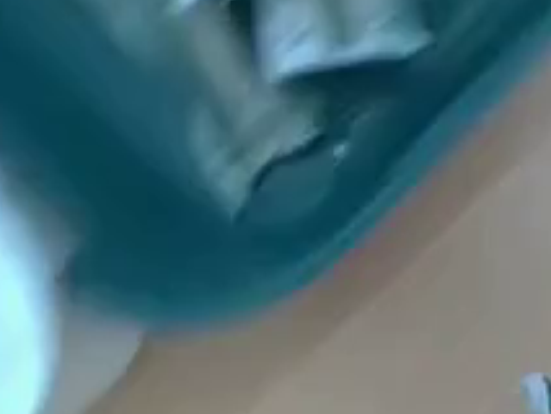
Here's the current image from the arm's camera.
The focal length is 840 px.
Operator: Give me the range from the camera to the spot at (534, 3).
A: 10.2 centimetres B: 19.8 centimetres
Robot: B
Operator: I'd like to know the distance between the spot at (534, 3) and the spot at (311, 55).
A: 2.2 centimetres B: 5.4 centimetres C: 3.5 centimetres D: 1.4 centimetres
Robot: B
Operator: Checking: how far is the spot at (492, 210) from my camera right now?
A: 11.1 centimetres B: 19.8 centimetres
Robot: B
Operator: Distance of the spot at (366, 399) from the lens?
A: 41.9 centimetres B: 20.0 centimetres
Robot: B
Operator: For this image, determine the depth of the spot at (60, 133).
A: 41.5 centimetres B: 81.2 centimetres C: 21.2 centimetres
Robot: C
